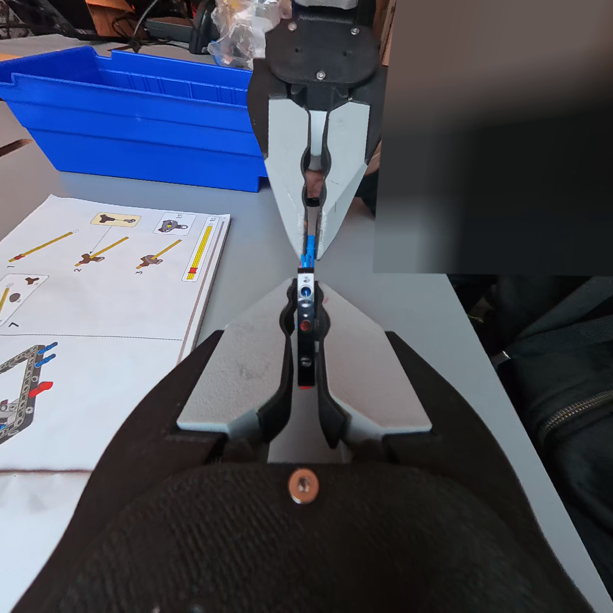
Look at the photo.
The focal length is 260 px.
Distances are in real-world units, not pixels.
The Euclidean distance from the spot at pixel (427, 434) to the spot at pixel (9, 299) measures 0.297 meters.
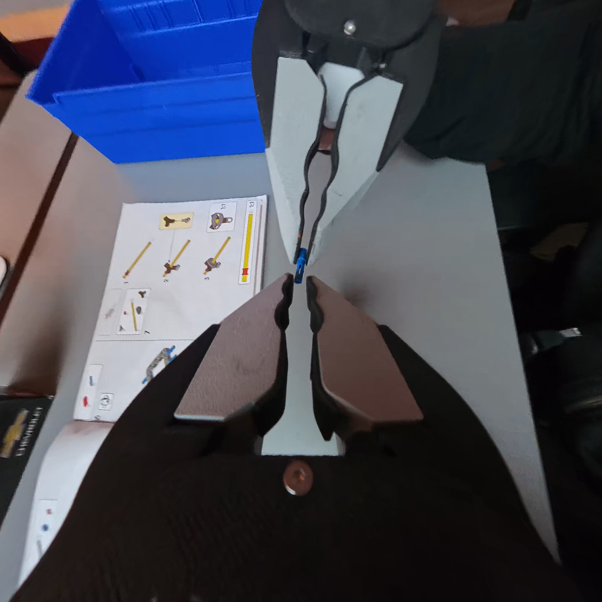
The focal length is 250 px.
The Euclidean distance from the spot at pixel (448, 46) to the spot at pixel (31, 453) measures 0.562 meters.
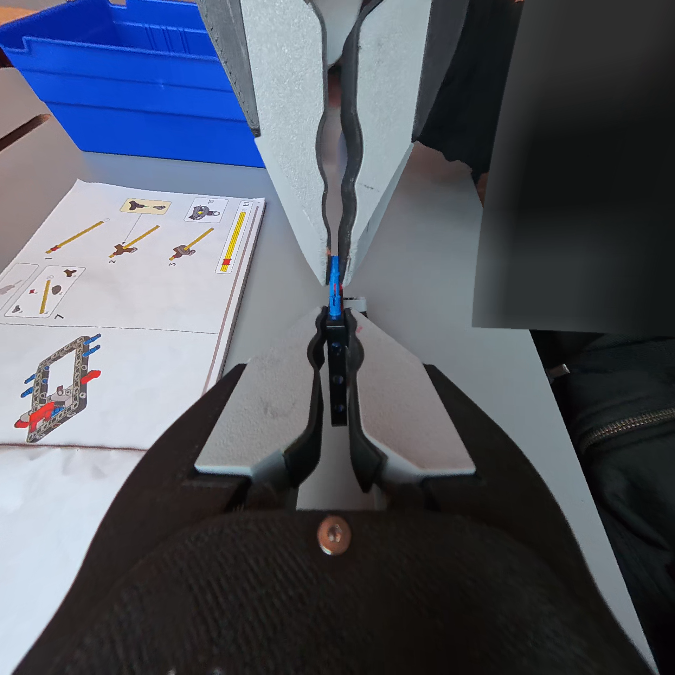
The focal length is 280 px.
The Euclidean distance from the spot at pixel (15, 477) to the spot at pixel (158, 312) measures 0.122 meters.
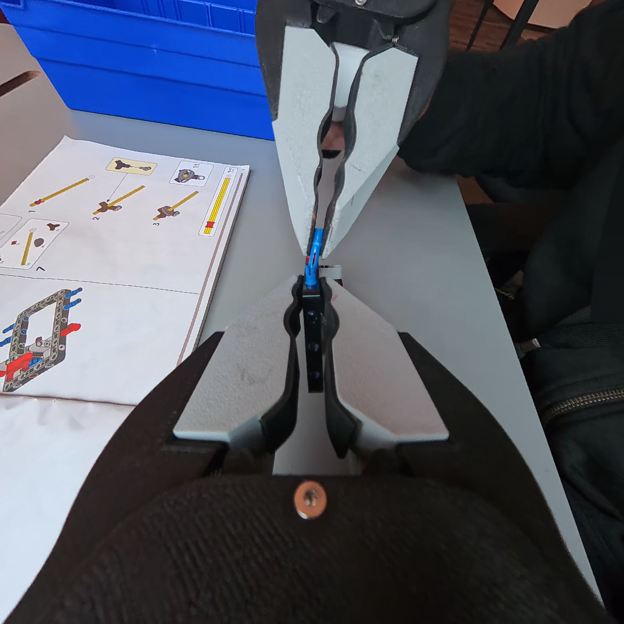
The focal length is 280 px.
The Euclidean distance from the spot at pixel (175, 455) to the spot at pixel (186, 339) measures 0.145 meters.
